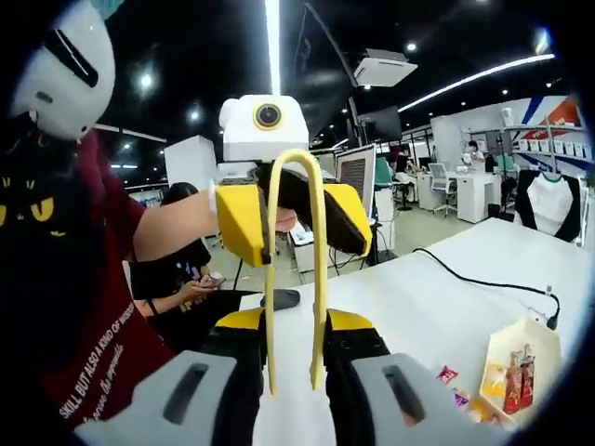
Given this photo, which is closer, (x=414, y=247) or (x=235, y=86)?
(x=414, y=247)

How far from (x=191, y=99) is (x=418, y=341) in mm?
4203

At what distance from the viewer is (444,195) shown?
2.976m

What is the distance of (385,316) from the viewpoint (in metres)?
0.331

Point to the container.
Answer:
(516, 363)

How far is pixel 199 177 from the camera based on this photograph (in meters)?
4.656

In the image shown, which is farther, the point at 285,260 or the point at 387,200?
the point at 285,260

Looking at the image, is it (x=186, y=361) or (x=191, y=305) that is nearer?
(x=186, y=361)

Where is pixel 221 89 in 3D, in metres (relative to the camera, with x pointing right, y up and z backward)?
(-1.312, 2.377, -2.759)

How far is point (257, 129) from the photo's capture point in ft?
0.501

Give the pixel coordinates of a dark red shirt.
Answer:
[88, 344]

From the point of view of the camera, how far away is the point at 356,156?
2.132ft

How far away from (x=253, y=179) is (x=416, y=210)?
13.850ft

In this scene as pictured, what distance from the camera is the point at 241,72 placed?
2.363 meters

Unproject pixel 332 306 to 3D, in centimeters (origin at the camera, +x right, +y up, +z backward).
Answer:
(8.5, -19.2, -41.1)

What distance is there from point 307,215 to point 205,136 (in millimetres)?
5777

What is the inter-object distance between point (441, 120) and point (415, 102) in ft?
4.178

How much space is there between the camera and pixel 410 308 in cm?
32.6

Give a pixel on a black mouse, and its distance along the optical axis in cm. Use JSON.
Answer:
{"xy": [283, 299], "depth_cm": 43.6}

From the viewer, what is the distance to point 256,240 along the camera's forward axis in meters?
0.078
